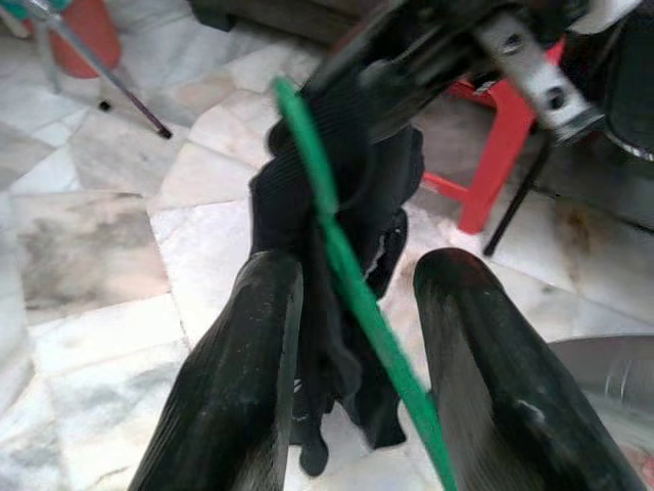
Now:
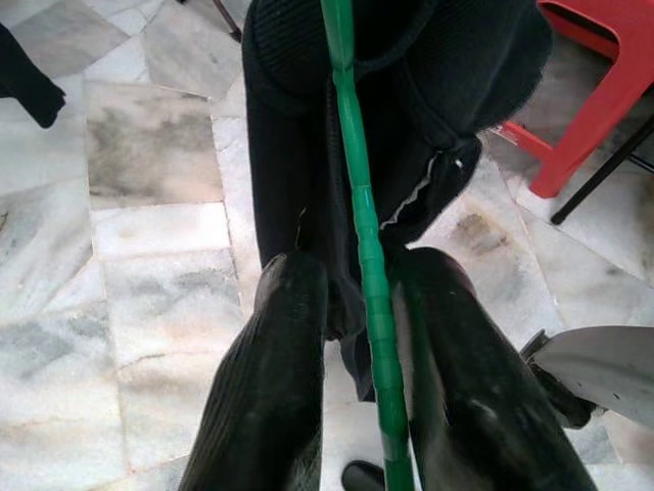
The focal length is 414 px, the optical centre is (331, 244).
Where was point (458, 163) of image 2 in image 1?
moved
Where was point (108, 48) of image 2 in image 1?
[34, 162]
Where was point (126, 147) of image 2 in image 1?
[61, 255]
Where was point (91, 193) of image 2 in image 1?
[28, 308]
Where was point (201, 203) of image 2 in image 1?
[148, 297]
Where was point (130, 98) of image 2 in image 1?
[61, 206]
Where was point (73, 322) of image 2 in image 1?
[16, 455]
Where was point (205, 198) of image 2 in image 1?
[152, 292]
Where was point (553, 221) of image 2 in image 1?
[486, 254]
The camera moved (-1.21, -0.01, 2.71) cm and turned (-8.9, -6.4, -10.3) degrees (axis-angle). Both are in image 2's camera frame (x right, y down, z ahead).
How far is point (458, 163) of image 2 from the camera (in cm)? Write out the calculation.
Same point in image 1: it moved, so can't triangulate
Estimated depth ≈ 13.0 cm
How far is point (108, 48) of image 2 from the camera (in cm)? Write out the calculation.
Same point in image 1: (34, 162)
Lens distortion: small
With the camera's turn undone = (34, 162) rotated by (8.9, 6.4, 10.3) degrees = (110, 53)
Shift in y = 53 - 48 = 5 px, too small to triangulate
Estimated depth ≈ 105.2 cm
